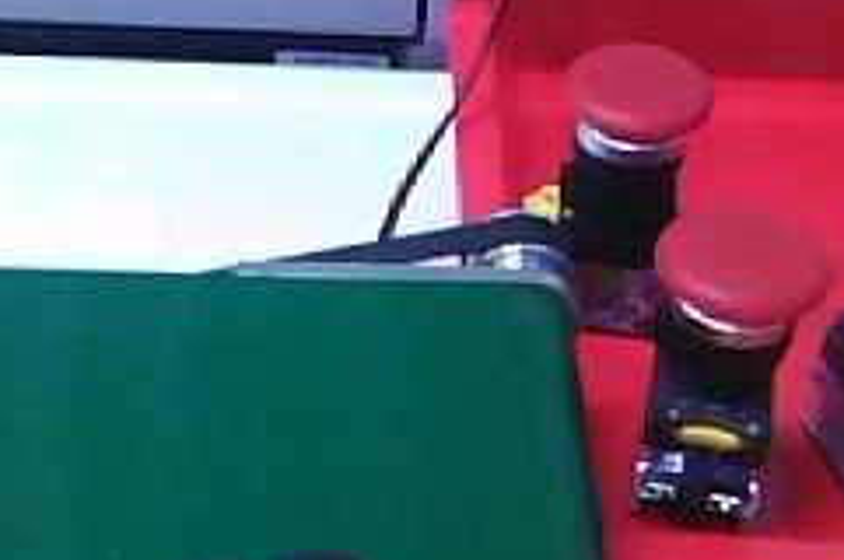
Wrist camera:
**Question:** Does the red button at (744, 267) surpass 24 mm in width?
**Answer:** yes

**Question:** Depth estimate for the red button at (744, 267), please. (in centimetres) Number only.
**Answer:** 38.3

